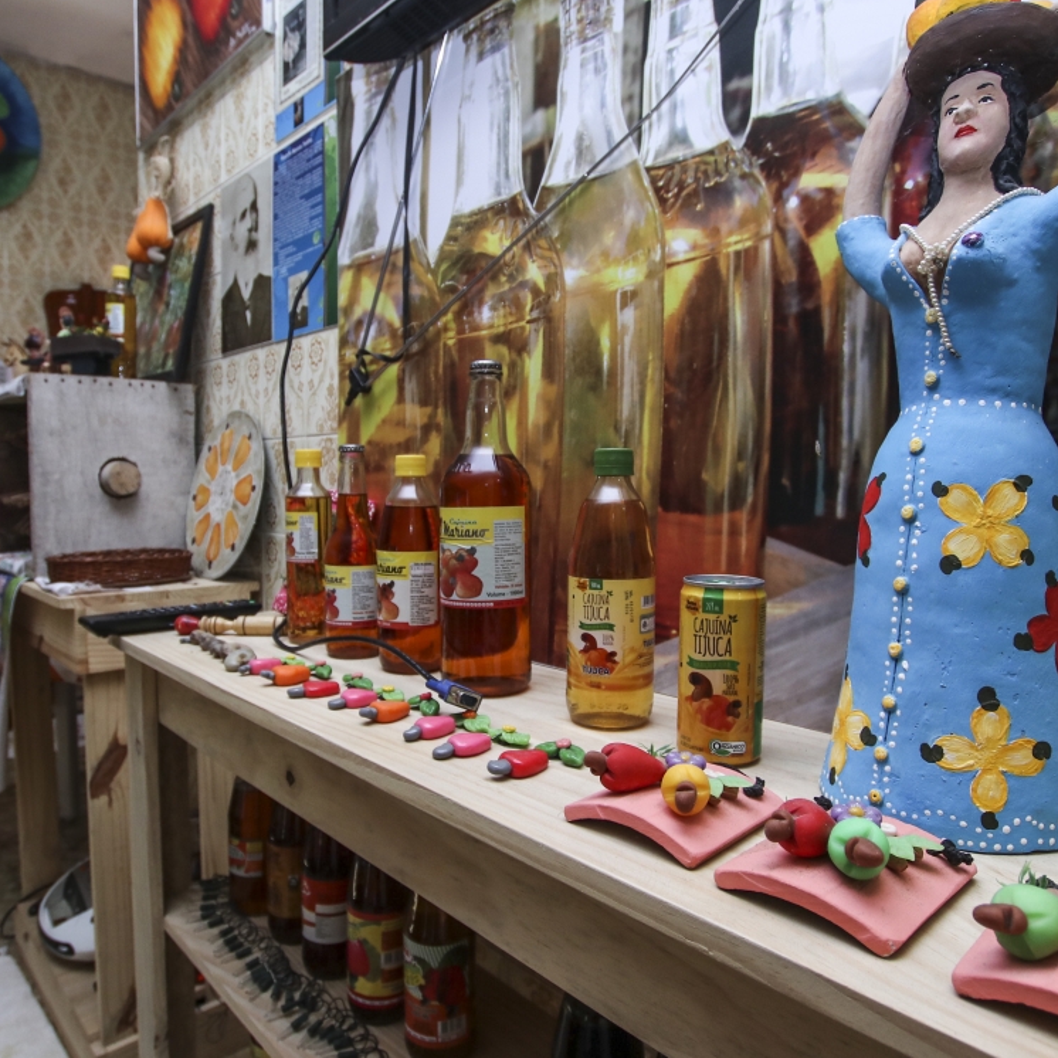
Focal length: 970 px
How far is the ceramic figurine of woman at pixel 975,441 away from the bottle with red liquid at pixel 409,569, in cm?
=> About 52.2 cm.
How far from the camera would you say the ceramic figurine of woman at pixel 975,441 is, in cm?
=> About 55.4 cm.
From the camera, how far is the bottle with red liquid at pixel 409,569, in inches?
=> About 35.5 in.
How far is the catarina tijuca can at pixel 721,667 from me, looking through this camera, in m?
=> About 0.653 m.
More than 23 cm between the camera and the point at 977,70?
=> Yep.
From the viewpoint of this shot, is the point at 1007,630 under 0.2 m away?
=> Nope.
